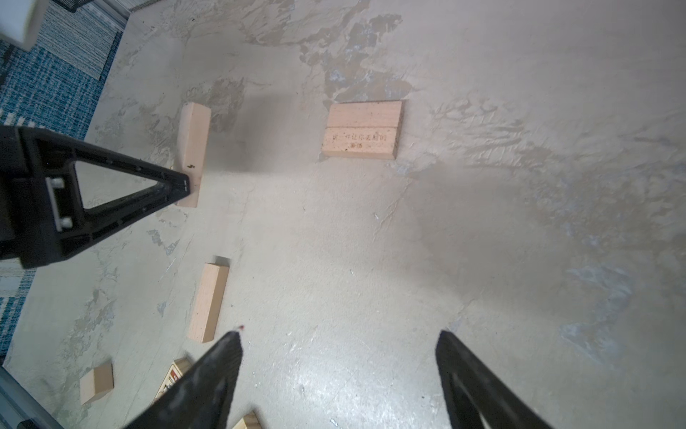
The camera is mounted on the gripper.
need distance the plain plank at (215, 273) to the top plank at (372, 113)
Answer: About 9.0in
